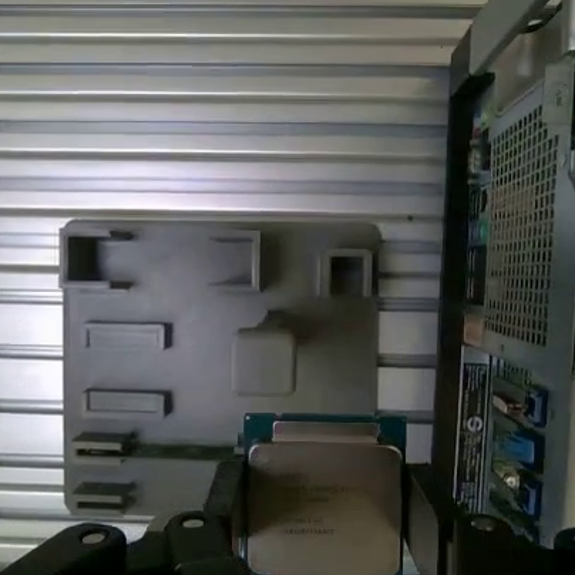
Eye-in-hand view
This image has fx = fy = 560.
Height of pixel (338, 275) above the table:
26 millimetres
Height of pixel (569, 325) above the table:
153 millimetres
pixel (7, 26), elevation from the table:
0 millimetres
